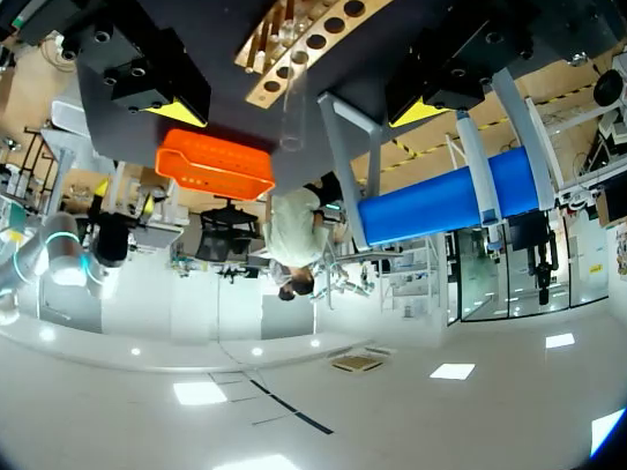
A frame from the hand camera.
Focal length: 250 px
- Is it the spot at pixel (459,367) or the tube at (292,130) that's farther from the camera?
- Looks like the spot at pixel (459,367).
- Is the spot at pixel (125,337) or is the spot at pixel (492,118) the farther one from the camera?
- The farther one is the spot at pixel (125,337).
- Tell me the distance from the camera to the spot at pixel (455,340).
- Its depth is about 14.5 ft.
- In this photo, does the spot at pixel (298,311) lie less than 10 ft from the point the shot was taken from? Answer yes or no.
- no
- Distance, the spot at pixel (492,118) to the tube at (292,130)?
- Somewhere around 6.6 ft.
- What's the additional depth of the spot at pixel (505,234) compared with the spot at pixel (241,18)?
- About 13.3 ft further away.
